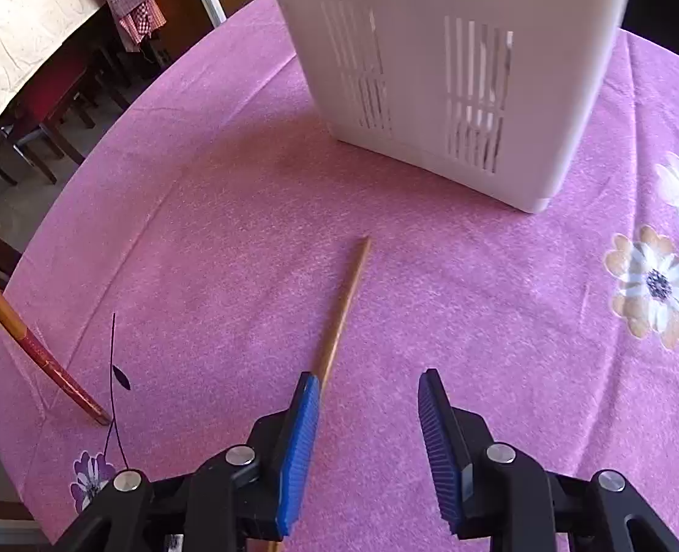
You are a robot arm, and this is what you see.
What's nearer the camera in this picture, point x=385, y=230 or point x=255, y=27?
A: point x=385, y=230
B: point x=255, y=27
A: point x=385, y=230

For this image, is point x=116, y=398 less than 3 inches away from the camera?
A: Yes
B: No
B: No

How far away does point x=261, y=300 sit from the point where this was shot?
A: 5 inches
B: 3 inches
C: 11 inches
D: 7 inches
D: 7 inches

